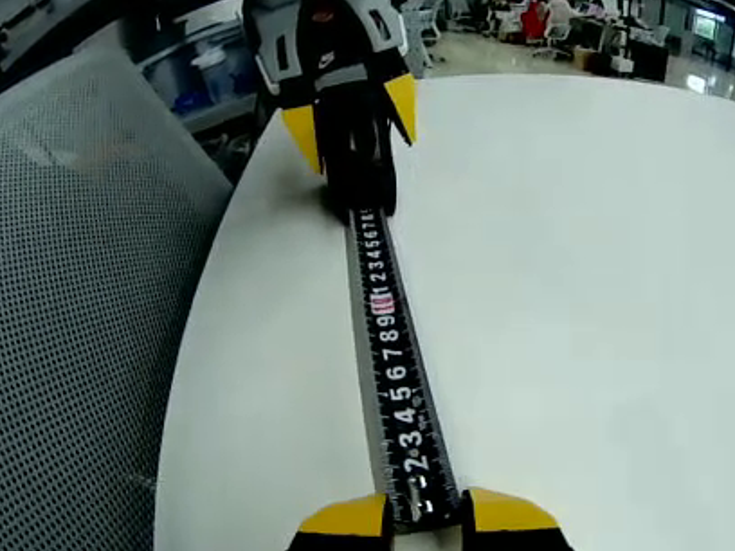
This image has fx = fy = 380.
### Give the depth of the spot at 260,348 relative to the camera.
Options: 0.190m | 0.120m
0.190m

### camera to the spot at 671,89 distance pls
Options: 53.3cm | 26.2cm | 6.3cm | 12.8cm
53.3cm

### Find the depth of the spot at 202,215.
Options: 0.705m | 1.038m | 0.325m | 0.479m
0.325m

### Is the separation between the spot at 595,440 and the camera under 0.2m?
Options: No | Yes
Yes

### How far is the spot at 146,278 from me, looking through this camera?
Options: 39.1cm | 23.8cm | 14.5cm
23.8cm

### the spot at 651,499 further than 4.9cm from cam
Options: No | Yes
Yes

